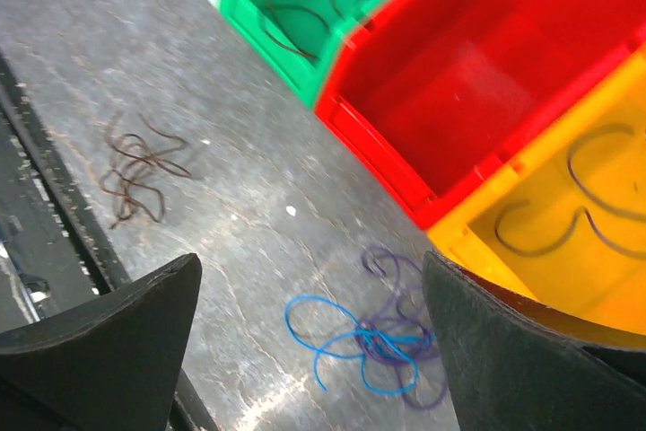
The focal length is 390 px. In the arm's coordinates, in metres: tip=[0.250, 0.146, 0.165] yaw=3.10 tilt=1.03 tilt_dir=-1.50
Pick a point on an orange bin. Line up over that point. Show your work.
Orange bin: at (563, 260)
Going straight down, the gripper lands at: (347, 265)
Error right in the image ≈ 0.152 m
Error up in the image ≈ 0.002 m
Image right, in the arm's axes = (cos(yaw), sin(yaw)) = (cos(3.10), sin(3.10)) = (-0.999, 0.042)
Image up, in the arm's axes = (-sin(yaw), cos(yaw)) = (-0.042, -0.999)
Move = error right × image right + error up × image up = 0.152 × (-0.999, 0.042) + 0.002 × (-0.042, -0.999) = (-0.152, 0.004) m
Goal = tip + move = (0.250, 0.146) + (-0.152, 0.004) = (0.098, 0.150) m
Length of the move = √((-0.152)² + 0.004²) = 0.152 m
Lined up already (within 0.02 m)? 0.152 ≥ 0.02, so no
